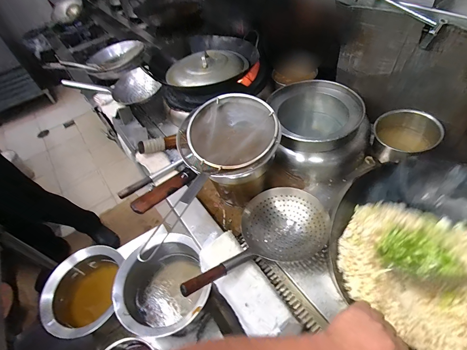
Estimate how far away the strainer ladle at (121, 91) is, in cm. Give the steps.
Edge pixels: (61, 80), (161, 85)
Real size ≈ 45.3 cm
Size in the image = √((161 - 61)² + (85 - 80)²) = 100 px
Focal length ≈ 260 px
Depth = focal length × real size / size in the image = 260 × 45.3 / 100 = 117.8 cm
